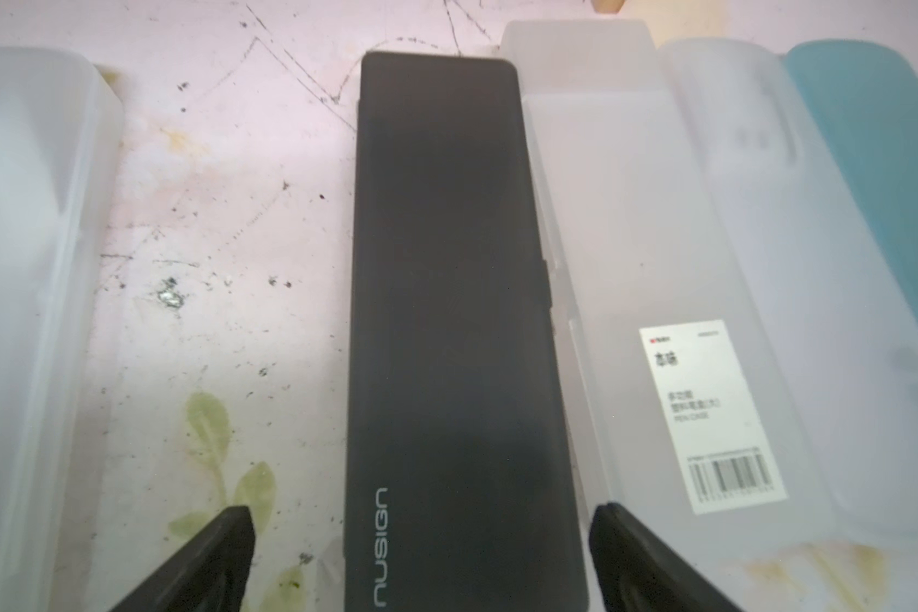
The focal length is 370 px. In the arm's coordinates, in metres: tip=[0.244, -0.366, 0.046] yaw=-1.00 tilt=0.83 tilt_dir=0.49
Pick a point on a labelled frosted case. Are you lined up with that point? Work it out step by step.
Labelled frosted case: at (642, 340)
Going straight down, the gripper lands at: (418, 519)
Offset right in the image ≈ 0.079 m
Offset up in the image ≈ 0.053 m
Image right, in the arm's axes = (cos(yaw), sin(yaw)) = (cos(-1.00), sin(-1.00)) = (0.540, -0.841)
Image up, in the arm's axes = (-sin(yaw), cos(yaw)) = (0.841, 0.540)
Move = offset right * image right + offset up * image up = 0.079 * (0.540, -0.841) + 0.053 * (0.841, 0.540) = (0.087, -0.038) m
New position = tip + move = (0.244, -0.366) + (0.087, -0.038) = (0.331, -0.404) m
Distance to move = sqrt(0.087^2 + (-0.038)^2) = 0.095 m
Lined up (within 0.02 m)? 0.095 >= 0.02, so no
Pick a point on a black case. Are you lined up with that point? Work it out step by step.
Black case: at (464, 340)
Going straight down, the gripper lands at: (418, 519)
Offset right in the image ≈ 0.015 m
Offset up in the image ≈ 0.051 m
Image right, in the arm's axes = (cos(yaw), sin(yaw)) = (cos(-1.00), sin(-1.00)) = (0.540, -0.841)
Image up, in the arm's axes = (-sin(yaw), cos(yaw)) = (0.841, 0.540)
Move = offset right * image right + offset up * image up = 0.015 * (0.540, -0.841) + 0.051 * (0.841, 0.540) = (0.051, 0.015) m
New position = tip + move = (0.244, -0.366) + (0.051, 0.015) = (0.295, -0.351) m
Distance to move = sqrt(0.051^2 + 0.015^2) = 0.053 m
Lined up (within 0.02 m)? 0.053 >= 0.02, so no
